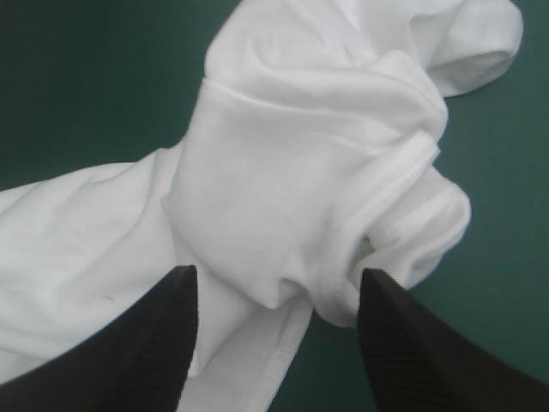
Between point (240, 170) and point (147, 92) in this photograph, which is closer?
point (240, 170)

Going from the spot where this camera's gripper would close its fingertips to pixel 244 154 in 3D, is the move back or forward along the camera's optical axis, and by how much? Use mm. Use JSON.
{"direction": "forward", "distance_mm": 38}

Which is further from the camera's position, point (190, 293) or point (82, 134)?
point (82, 134)

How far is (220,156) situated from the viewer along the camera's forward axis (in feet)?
0.526

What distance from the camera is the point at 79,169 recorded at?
23.3 centimetres

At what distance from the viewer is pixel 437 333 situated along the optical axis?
0.085 meters

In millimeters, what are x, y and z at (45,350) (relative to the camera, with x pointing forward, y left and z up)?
(191, 101, -73)

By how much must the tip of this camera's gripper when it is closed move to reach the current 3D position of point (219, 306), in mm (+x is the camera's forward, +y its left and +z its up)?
(61, 25, -20)

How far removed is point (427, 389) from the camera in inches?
2.91

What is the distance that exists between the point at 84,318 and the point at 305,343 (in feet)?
0.354

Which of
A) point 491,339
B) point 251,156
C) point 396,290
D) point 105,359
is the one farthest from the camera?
point 491,339

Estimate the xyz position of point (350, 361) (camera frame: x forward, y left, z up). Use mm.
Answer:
(217, -39, -90)

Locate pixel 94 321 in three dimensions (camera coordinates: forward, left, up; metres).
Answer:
(0.192, 0.080, -0.061)

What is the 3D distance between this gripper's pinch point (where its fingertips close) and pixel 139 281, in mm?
94

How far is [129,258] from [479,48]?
0.589 feet

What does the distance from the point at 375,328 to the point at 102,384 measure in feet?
0.213

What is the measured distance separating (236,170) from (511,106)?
0.139 metres

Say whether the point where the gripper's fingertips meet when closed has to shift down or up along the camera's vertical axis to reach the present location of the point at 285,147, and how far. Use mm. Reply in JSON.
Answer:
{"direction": "up", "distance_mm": 47}

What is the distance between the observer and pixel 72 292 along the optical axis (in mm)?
196

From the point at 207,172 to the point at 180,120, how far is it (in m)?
0.074

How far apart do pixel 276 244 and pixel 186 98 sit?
0.331 ft

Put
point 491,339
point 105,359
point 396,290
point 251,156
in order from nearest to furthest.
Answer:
point 105,359
point 396,290
point 251,156
point 491,339

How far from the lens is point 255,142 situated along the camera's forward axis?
0.524 feet

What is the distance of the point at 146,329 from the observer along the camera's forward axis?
84 mm

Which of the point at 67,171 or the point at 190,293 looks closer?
the point at 190,293

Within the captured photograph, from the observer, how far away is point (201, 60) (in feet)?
0.732

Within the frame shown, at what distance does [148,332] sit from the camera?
0.273 feet
